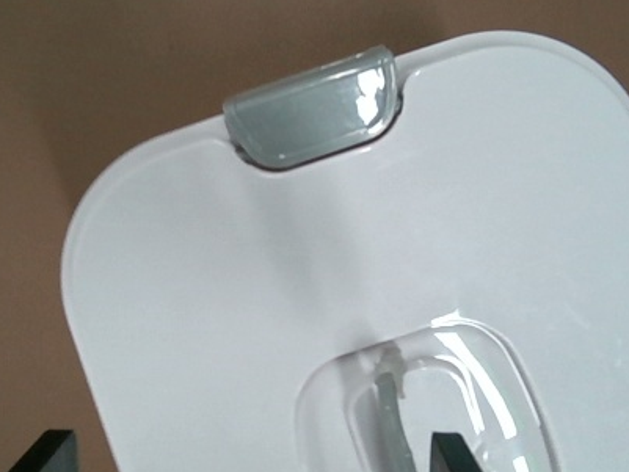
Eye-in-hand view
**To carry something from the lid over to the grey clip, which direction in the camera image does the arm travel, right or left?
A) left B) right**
A)

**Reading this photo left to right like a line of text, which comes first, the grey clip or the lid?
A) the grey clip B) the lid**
A)

